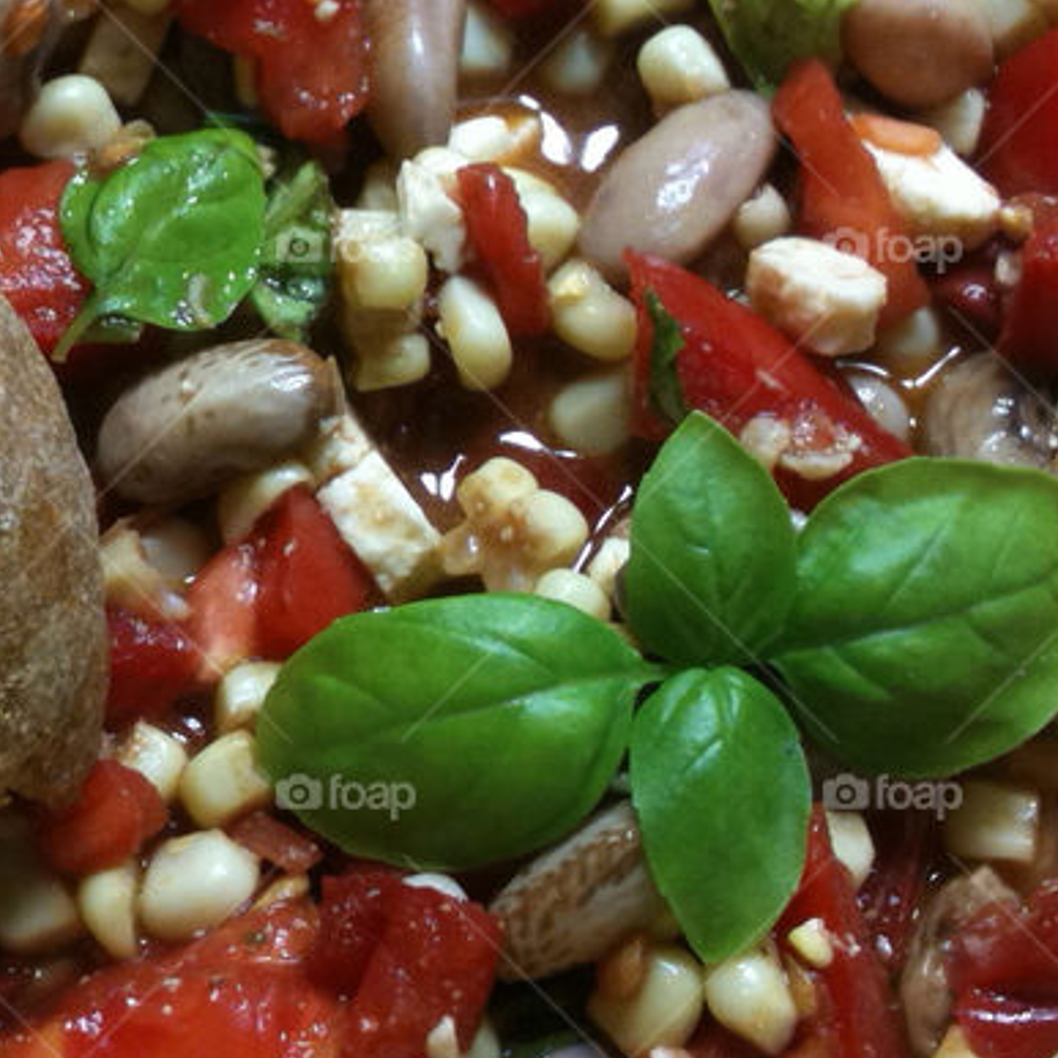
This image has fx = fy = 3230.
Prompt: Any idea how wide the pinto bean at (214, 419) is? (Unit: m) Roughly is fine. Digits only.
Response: 0.01

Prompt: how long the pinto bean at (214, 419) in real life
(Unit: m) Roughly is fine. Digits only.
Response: 0.02

